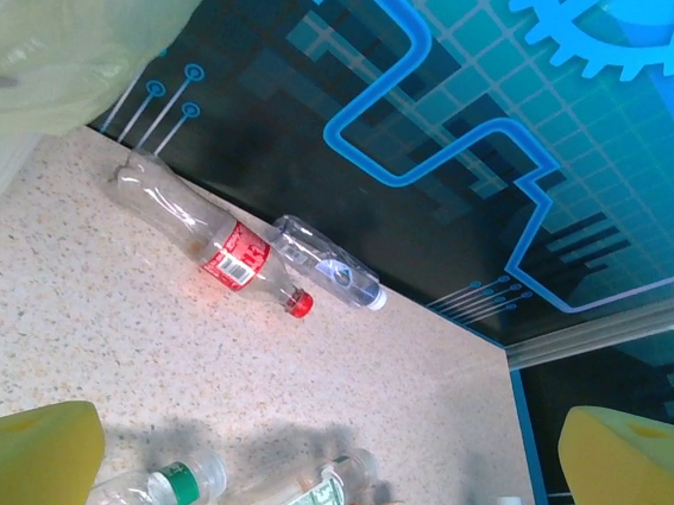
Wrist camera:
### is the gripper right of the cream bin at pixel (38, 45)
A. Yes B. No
A

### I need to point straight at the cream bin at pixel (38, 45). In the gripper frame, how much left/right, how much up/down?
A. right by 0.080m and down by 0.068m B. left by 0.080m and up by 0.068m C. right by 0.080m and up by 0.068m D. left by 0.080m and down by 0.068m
B

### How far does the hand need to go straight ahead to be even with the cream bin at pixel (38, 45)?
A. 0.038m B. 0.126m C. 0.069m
C

